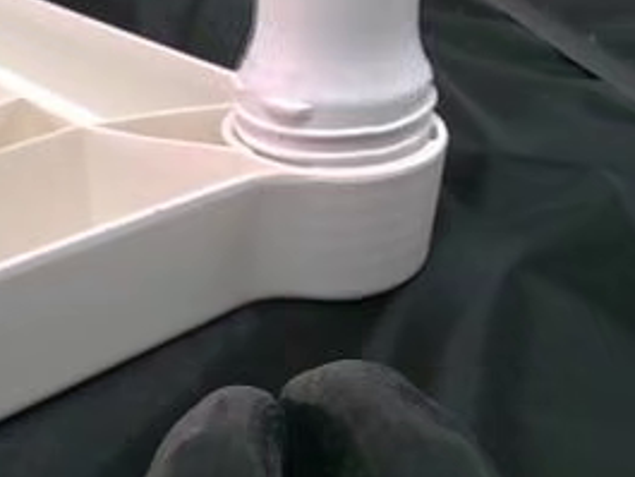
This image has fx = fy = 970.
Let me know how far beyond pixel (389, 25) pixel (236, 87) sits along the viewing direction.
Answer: 4.6 cm
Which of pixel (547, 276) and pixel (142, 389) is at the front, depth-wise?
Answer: Pixel (142, 389)
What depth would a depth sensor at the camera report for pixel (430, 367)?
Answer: 19.4 cm
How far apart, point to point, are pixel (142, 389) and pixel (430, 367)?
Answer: 5.7 cm
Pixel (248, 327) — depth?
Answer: 21.3 cm
